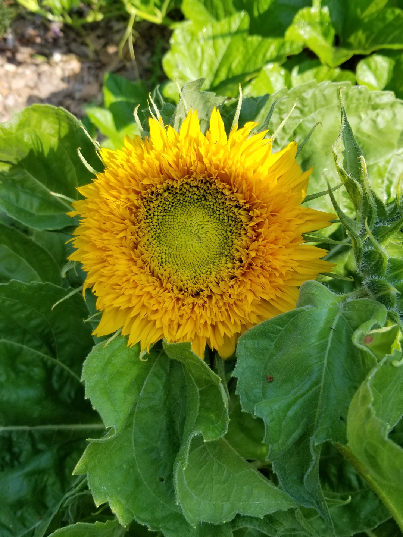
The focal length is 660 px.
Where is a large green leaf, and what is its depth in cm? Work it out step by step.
Position in the image: (305, 382)
Edges: (285, 490), (322, 285)
Span in the image = sqrt((322 - 285)^2 + (490 - 285)^2) = 208 px
Physical span ≈ 10.5 cm
Distance = focal length * physical span / span in the image = 660 * 10.5 / 208 = 33.3 cm
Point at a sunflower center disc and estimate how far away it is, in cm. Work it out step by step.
Position in the image: (191, 231)
Edges: (178, 187), (207, 279)
Span in the image = sqrt((207 - 178)^2 + (279 - 187)^2) = 96 px
Physical span ≈ 5.6 cm
Distance = focal length * physical span / span in the image = 660 * 5.6 / 96 = 38.5 cm
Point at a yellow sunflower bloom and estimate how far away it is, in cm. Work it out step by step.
Position in the image: (196, 234)
Edges: (87, 273), (304, 195)
Span in the image = sqrt((304 - 87)^2 + (273 - 195)^2) = 231 px
Physical span ≈ 13.0 cm
Distance = focal length * physical span / span in the image = 660 * 13.0 / 231 = 37.1 cm
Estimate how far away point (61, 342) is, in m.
0.456
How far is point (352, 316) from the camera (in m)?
0.335
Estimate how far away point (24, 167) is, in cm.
45.2
